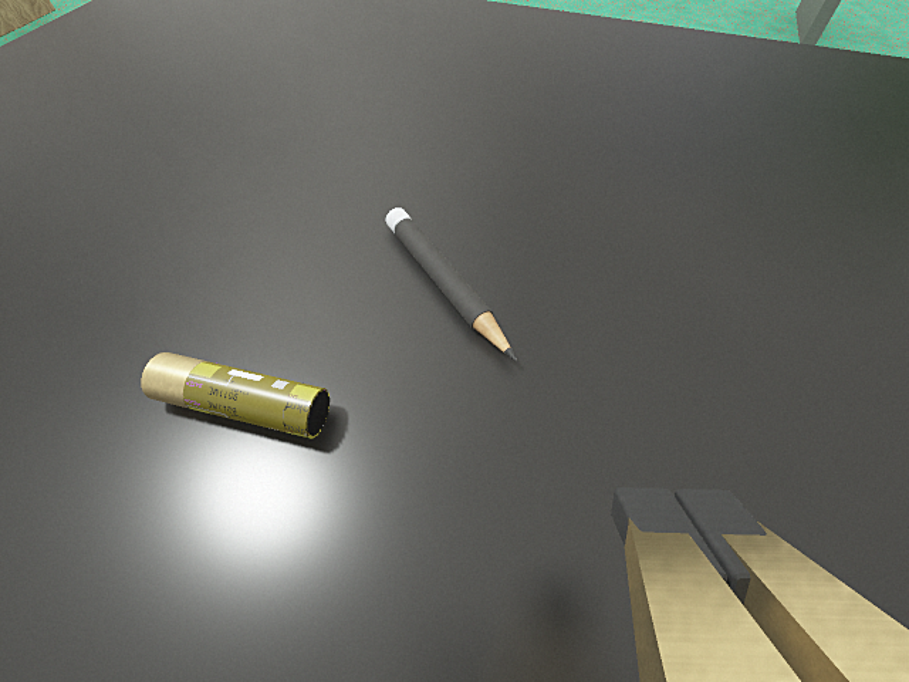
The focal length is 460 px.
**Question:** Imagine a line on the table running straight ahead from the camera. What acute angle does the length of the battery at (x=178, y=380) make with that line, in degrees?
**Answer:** 75

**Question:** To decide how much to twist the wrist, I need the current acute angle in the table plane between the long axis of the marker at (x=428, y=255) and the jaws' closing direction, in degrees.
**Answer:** 56

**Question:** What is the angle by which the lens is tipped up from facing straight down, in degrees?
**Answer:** 35

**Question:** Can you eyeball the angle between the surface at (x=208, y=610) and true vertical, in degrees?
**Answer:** 90

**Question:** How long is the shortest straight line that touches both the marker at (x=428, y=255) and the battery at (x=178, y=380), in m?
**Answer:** 0.063

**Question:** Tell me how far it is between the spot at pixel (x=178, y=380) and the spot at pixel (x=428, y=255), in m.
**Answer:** 0.110

